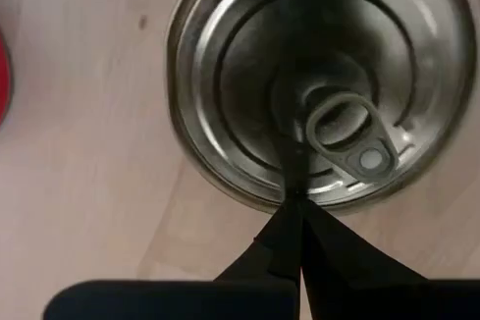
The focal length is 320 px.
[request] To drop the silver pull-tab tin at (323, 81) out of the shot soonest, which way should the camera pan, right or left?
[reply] left
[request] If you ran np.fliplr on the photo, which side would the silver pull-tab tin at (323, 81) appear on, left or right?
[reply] left
